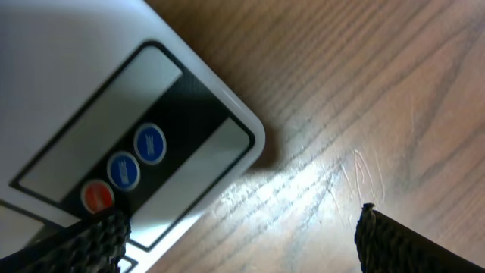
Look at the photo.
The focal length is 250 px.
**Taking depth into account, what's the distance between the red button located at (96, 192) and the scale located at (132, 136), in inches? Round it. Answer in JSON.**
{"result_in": 1}

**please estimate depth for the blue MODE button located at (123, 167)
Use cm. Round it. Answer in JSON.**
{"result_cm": 9}

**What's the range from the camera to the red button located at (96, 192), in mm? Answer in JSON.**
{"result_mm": 90}

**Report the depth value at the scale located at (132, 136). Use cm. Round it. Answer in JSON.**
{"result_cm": 9}

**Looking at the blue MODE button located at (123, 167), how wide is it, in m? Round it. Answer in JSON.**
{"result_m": 0.01}

